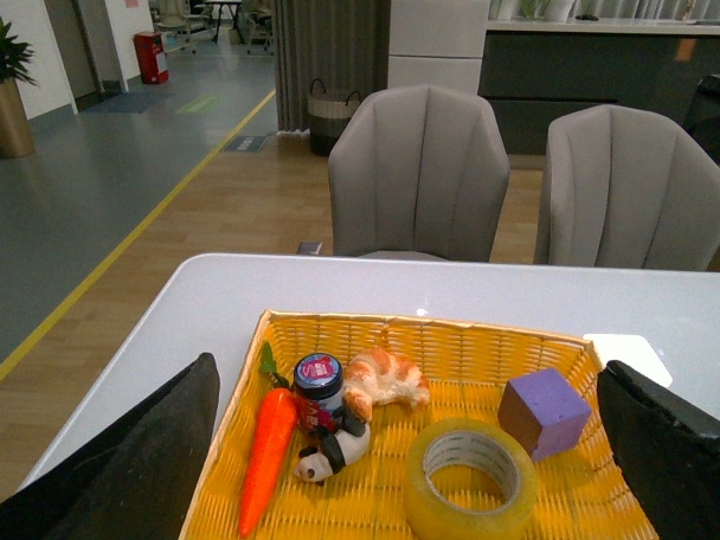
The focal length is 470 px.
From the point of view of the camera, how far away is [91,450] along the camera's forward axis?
0.230 ft

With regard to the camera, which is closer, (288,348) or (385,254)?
(288,348)

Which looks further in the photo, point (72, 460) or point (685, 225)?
point (685, 225)

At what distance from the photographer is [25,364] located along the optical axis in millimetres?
1530

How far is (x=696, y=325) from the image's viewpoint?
2.167 ft

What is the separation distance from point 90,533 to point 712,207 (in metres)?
1.177

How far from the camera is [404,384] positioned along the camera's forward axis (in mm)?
488

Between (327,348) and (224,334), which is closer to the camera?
(327,348)

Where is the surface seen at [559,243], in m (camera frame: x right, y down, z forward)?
(0.411, -0.055, 0.972)

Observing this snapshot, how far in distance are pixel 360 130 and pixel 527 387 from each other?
2.358 feet

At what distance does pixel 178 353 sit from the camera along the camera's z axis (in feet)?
1.986

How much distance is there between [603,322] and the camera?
66.1 cm

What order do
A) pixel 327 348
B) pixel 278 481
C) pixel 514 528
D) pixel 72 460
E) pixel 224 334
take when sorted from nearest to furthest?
1. pixel 72 460
2. pixel 514 528
3. pixel 278 481
4. pixel 327 348
5. pixel 224 334

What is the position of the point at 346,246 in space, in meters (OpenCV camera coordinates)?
(-0.032, -0.054, 1.111)

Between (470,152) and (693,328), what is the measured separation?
542 millimetres

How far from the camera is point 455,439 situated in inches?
16.78

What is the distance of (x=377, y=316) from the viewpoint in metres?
0.534

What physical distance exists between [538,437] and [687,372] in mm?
277

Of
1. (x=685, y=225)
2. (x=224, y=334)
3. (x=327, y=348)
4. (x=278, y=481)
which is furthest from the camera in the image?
(x=685, y=225)

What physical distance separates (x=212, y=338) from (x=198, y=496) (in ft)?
0.970

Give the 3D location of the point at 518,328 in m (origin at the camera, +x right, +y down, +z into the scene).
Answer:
(0.178, 0.066, 0.532)

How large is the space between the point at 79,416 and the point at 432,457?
1.257ft

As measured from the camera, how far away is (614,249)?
3.287 feet
